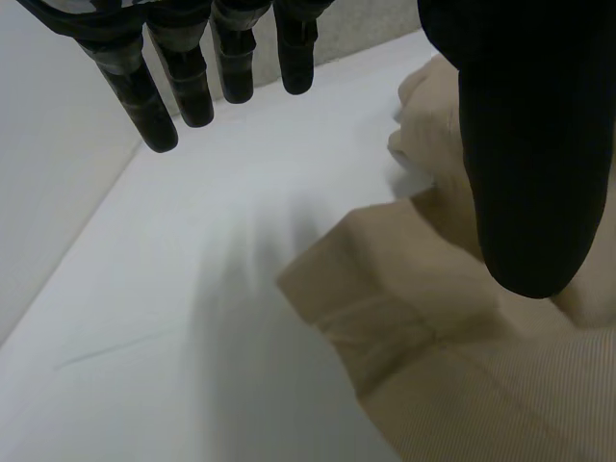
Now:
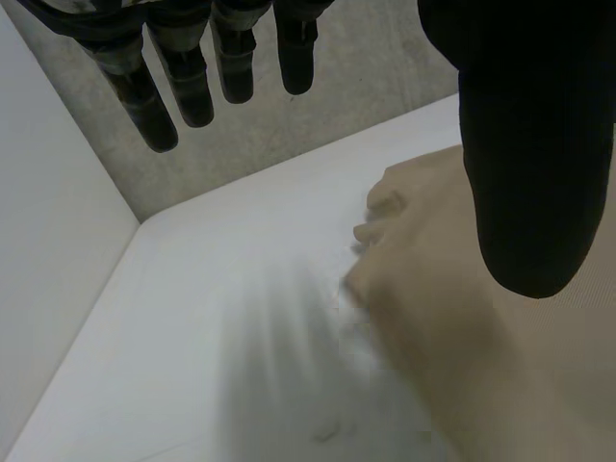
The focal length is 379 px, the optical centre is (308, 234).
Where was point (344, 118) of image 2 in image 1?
[376, 23]
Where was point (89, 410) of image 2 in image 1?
[93, 294]
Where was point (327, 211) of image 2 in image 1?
[356, 111]
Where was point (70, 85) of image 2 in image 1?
out of view
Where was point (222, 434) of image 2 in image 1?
[234, 316]
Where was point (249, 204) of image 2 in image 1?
[268, 109]
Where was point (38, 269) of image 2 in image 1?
[38, 155]
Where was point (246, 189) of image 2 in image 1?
[265, 96]
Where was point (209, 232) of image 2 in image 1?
[223, 135]
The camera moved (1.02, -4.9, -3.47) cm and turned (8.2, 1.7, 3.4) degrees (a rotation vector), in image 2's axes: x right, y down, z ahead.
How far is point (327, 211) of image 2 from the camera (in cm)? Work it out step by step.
Match in image 1: (356, 111)
Lens distortion: small
Corrected for the turn = (356, 111) rotated by (-8.2, -1.7, -3.4) degrees = (338, 167)
Disparity in y = 167 - 211 = -44 px
Pixels from centre = 167 - 234 = -67 px
Depth = (focal length * move down - pixels from centre * move ahead) / disparity = (379 * (-4.9) - (-67) * (-3.47)) / (-44) = (-1857.1 - 232.49) / (-44) = -2089.59 / (-44) = 47.5 cm
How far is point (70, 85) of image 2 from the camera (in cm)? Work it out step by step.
Match in image 1: out of view, so can't triangulate
Estimated depth ~ 61.4 cm
